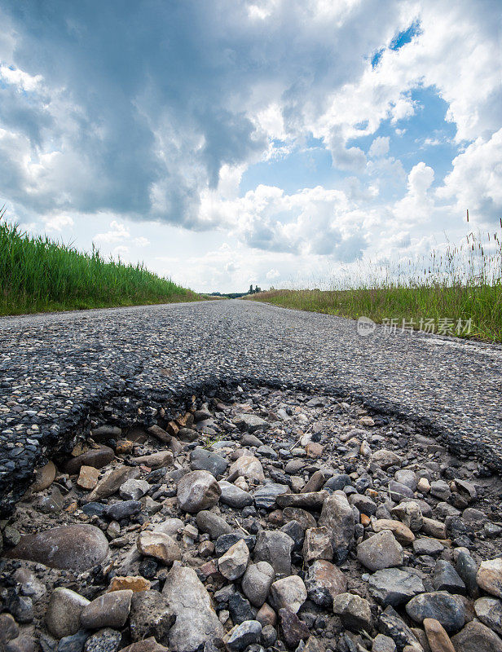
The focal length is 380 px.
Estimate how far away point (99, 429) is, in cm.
42.0
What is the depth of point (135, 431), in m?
0.449
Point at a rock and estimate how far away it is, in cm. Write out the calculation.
Pixel: (63, 548)
Edge pixels: (5, 553), (107, 545)
Apparent size = sqrt((107 - 5)^2 + (553 - 545)^2) = 102 px
Actual size ≈ 8.5 cm
Distance = focal length * actual size / apparent size = 380 * 8.5 / 102 = 31.7 cm
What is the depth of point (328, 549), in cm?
32.6
